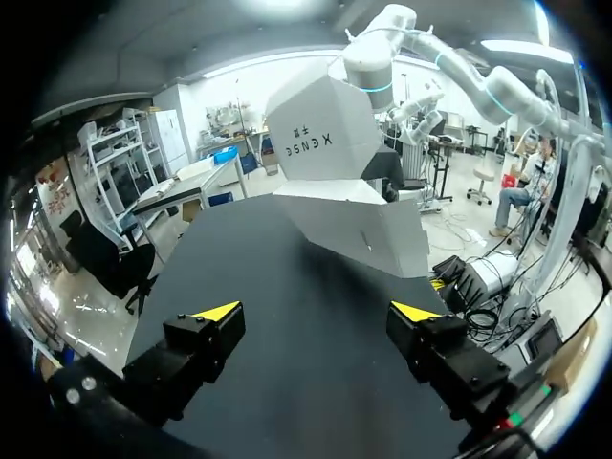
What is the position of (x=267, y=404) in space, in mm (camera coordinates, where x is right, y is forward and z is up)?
(-71, 215, -250)

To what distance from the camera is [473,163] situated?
128.25 inches

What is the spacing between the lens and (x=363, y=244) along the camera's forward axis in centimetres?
26.9

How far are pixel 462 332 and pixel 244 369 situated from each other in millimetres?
325

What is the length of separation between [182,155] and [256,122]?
181.8 centimetres

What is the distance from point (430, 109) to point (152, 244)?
8.474 ft

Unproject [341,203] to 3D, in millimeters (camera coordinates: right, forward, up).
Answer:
(31, 232, 39)

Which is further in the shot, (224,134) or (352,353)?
(224,134)

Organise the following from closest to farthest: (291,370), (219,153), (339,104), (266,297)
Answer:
(339,104)
(291,370)
(266,297)
(219,153)

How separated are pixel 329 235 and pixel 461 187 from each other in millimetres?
2935

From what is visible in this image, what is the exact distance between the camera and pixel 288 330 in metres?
0.323

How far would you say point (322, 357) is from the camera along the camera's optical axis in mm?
276

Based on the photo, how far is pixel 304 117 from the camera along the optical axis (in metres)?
0.239

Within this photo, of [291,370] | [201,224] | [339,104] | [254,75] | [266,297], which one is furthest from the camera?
[254,75]

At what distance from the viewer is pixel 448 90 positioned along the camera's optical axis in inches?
122.73

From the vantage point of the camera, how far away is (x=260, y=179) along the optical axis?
3.379 m

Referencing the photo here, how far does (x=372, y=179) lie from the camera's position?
127.4 cm

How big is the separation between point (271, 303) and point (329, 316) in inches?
4.66

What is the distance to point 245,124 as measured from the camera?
388.0cm

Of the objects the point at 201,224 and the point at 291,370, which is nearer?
the point at 291,370

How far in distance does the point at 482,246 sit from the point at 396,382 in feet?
5.900

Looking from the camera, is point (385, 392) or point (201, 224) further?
point (201, 224)

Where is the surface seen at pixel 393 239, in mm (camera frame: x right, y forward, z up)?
(87, 212, -3)
